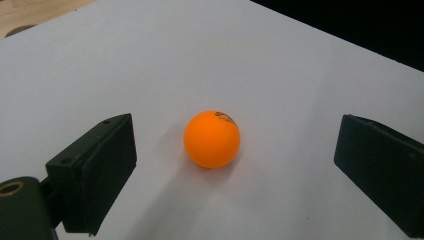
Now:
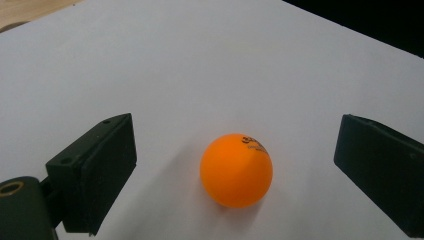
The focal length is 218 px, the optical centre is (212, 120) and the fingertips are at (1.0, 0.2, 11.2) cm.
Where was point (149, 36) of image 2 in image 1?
[144, 37]
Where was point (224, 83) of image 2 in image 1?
[208, 77]
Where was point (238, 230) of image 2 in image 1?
[214, 187]
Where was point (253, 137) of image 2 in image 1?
[225, 113]
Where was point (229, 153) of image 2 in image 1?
[205, 123]
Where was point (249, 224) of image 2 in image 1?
[223, 183]
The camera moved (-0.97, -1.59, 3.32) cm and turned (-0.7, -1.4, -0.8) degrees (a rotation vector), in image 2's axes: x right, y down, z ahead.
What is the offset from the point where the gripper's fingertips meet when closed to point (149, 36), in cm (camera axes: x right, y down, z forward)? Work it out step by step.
Match in image 1: (144, 37)
Lens distortion: small
With the camera's turn undone = (144, 37) rotated by (0.7, 1.4, 0.8) degrees = (151, 34)
Disparity in x = 151 - 149 = 2 px, too small to triangulate
Depth: about 20.9 cm
Right of the camera = (x - centre x) * depth / focal length = (149 - 212) * 20.9 / 218 = -6.0 cm
Down from the camera = (y - centre y) * depth / focal length = (36 - 120) * 20.9 / 218 = -8.1 cm
From the fingertips = (right, down, depth) - fingertips = (-6.0, -8.1, 20.9) - (1.0, 0.2, 11.2) = (-7.0, -8.3, 9.7) cm
Between the fingers? no
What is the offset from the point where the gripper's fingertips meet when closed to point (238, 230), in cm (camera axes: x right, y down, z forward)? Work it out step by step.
Match in image 1: (214, 187)
Lens distortion: small
With the camera's turn undone = (214, 187) rotated by (0.7, 1.4, 0.8) degrees = (218, 184)
Disparity in y = 184 - 230 = -46 px
Pixels from centre = 184 - 120 = 64 px
Depth = (focal length * move down - pixels from centre * move ahead) / disparity = (218 * (-1.59) - 64 * 3.32) / (-46) = (-346.62 - 212.48) / (-46) = -559.1 / (-46) = 12.2 cm
Right of the camera = (x - centre x) * depth / focal length = (238 - 212) * 12.2 / 218 = 1.5 cm
Down from the camera = (y - centre y) * depth / focal length = (230 - 120) * 12.2 / 218 = 6.2 cm
From the fingertips = (right, down, depth) - fingertips = (1.5, 6.2, 12.2) - (1.0, 0.2, 11.2) = (0.5, 6.0, 1.0) cm
Between the fingers? no
